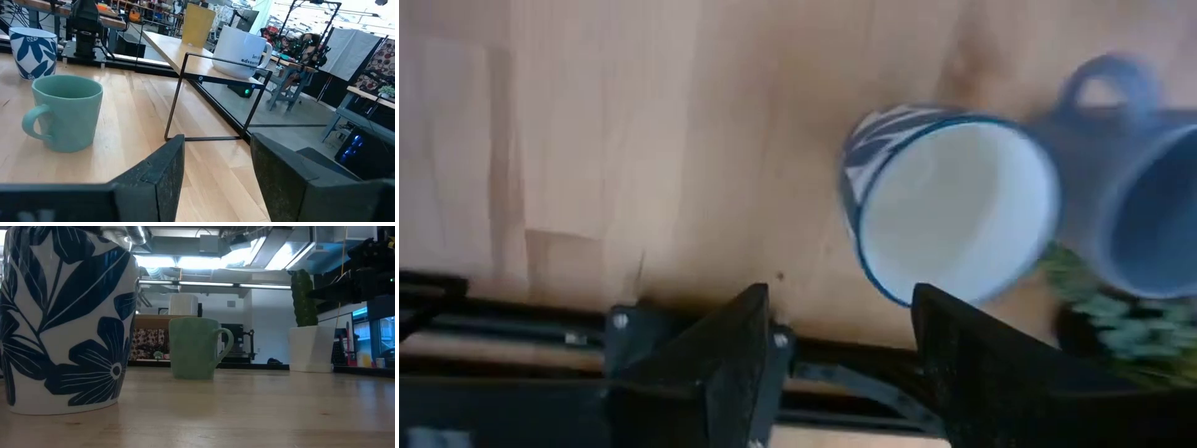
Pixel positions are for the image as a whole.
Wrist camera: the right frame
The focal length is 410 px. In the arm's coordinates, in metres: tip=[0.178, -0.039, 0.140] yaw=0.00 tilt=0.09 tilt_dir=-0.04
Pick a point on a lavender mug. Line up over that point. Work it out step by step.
Lavender mug: pixel (1134, 187)
Spot straight below the gripper: (795, 174)
Error right in the image: about 0.153 m
Error up in the image: about 0.009 m, ignoring height (the point only appears below the landing spot because of the viewpoint)
Image right, in the arm's axes = (cos(yaw), sin(yaw)) = (cos(0.00), sin(0.00)) = (1.000, 0.000)
Image up, in the arm's axes = (-sin(yaw), cos(yaw)) = (0.000, 1.000)
Move = error right * image right + error up * image up = 0.153 * (1.000, 0.000) + 0.009 * (0.000, 1.000) = (0.153, 0.009) m
New position = tip + move = (0.178, -0.039) + (0.153, 0.009) = (0.331, -0.030) m
Length of the move = sqrt(0.153^2 + 0.009^2) = 0.153 m
Lined up already (within 0.02 m)? 0.153 >= 0.02, so no
